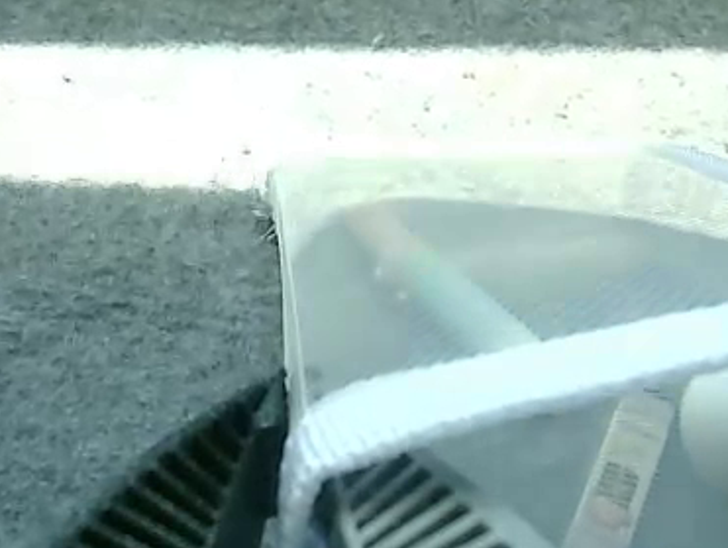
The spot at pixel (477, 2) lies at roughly 33.3 centimeters from the camera.
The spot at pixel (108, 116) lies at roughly 30.9 centimeters from the camera.
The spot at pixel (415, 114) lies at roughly 31.3 centimeters from the camera.
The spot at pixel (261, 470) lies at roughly 12.0 centimeters from the camera.
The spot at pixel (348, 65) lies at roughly 32.0 centimeters from the camera.
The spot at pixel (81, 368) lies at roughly 27.2 centimeters from the camera.
